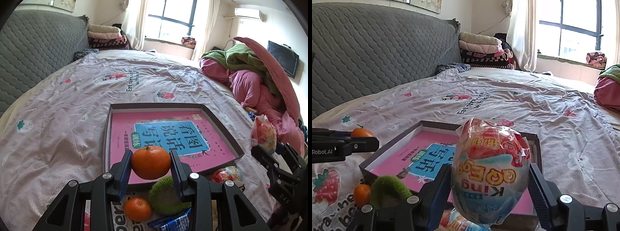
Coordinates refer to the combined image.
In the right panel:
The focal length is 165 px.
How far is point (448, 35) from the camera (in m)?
1.526
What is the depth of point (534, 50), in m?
2.410
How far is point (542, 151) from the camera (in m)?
0.363
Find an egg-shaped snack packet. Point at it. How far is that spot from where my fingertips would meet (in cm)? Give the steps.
Where the fingertips would meet: at (491, 170), depth ≈ 12.9 cm
Egg-shaped snack packet: at (492, 173), depth ≈ 8.9 cm
Ahead = object depth − fingertip depth = 8.9 − 12.9 = -4.0 cm
Right of the fingertips ≈ 0.0 cm
Down from the fingertips ≈ -0.9 cm
Total distance = √(ahead² + right² + down²) = √((-4.0)² + 0.0² + (-0.9)²) = 4.1 cm
